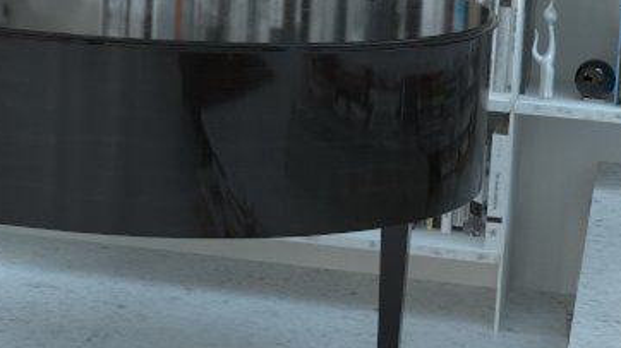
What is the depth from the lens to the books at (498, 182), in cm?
355.9
